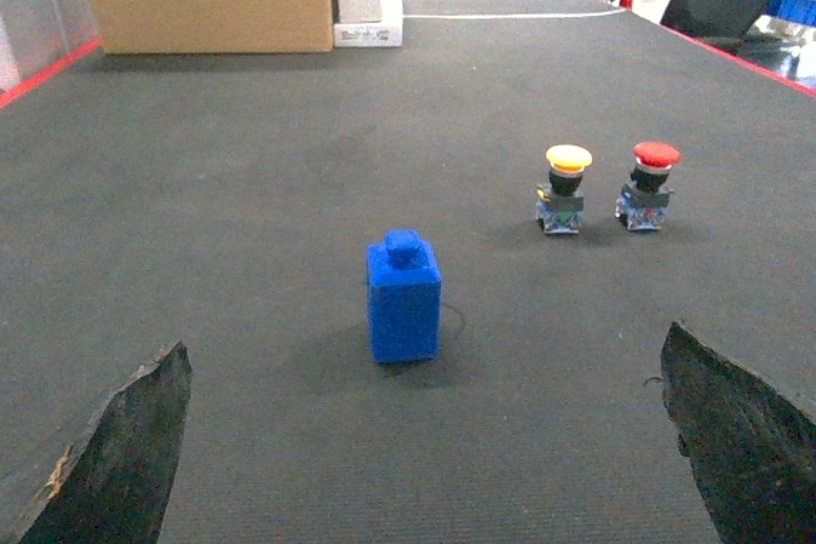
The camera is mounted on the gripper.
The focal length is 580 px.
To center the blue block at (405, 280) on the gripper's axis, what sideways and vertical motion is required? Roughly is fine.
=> right by 1 inch; down by 6 inches
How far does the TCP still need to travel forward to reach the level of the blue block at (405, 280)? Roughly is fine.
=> around 9 inches
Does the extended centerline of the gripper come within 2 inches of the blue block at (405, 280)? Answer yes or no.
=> no
